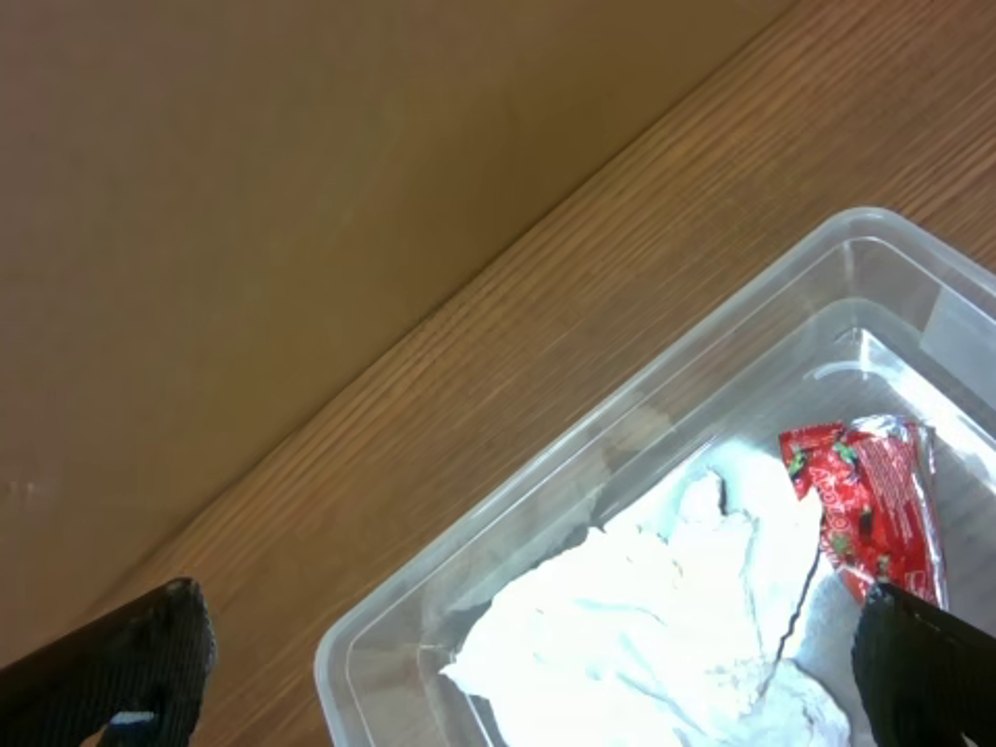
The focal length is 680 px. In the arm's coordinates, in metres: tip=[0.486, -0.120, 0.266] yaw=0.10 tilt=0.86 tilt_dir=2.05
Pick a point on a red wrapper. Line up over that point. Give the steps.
Red wrapper: pixel (860, 459)
Where the gripper would land: (741, 622)
Error right in the image ≈ 0.059 m
Error up in the image ≈ 0.070 m
Image right, in the arm's axes = (cos(yaw), sin(yaw)) = (cos(0.10), sin(0.10)) = (0.995, 0.100)
Image up, in the arm's axes = (-sin(yaw), cos(yaw)) = (-0.100, 0.995)
Move = error right · image right + error up · image up = 0.059 · (0.995, 0.100) + 0.070 · (-0.100, 0.995) = (0.052, 0.076) m
Target = tip + move = (0.486, -0.120) + (0.052, 0.076) = (0.538, -0.044) m
Distance to move = √(0.052² + 0.076²) = 0.092 m
Already lined up (within 0.02 m)? 0.092 ≥ 0.02, so no
